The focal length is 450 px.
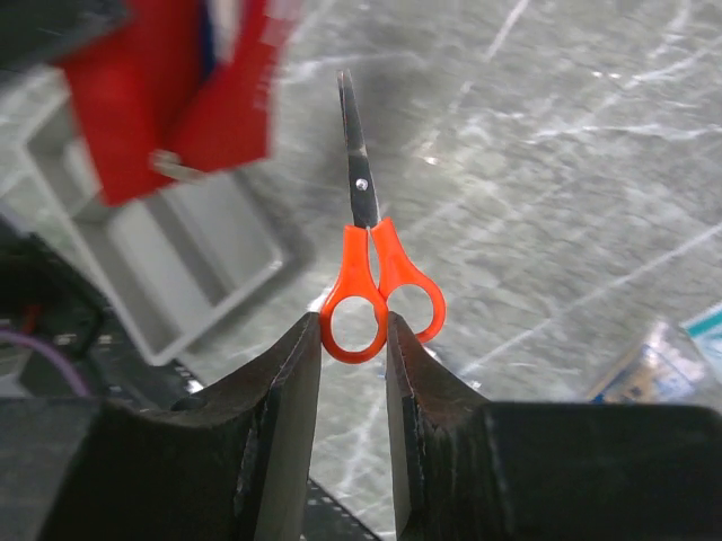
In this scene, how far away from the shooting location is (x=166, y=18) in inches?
7.58

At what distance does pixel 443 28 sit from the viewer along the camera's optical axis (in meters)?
0.316

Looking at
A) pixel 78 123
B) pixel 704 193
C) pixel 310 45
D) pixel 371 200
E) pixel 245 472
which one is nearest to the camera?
pixel 245 472

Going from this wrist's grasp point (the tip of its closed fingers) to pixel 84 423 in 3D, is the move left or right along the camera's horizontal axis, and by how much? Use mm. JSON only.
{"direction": "left", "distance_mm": 16}

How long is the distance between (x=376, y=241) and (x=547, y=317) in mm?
206

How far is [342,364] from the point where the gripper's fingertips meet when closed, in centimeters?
20.1

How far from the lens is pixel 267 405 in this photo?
0.249ft

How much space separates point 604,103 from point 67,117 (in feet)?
1.399

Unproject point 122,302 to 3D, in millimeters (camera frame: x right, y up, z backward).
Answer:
(-202, -28, -360)

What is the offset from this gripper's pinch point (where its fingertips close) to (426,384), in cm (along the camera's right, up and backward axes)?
(1.6, -0.4, 6.4)

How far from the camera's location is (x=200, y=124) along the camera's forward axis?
205 millimetres

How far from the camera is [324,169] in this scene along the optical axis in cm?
34.1

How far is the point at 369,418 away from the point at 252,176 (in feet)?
0.695

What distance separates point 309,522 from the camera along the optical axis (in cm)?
35.1

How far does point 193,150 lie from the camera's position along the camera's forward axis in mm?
214

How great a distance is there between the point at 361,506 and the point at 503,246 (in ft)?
0.740

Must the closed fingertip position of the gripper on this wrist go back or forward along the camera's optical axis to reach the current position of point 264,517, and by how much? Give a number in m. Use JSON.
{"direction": "back", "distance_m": 0.076}

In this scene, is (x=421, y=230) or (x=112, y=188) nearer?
(x=112, y=188)

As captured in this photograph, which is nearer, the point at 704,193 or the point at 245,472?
the point at 245,472

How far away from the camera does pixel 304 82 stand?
344mm

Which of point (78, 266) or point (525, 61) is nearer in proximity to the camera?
point (525, 61)

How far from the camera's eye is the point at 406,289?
1.074 ft

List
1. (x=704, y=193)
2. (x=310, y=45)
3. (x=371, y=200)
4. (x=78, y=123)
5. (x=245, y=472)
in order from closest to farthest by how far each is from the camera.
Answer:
(x=245, y=472) < (x=371, y=200) < (x=78, y=123) < (x=704, y=193) < (x=310, y=45)

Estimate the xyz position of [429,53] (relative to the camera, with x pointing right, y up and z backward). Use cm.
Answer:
(4.3, 15.5, -31.9)

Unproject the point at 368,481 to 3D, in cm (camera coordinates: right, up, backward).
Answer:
(-0.1, -16.4, -33.9)

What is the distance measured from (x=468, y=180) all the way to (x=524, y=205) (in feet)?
0.137

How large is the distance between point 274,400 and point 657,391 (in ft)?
0.895
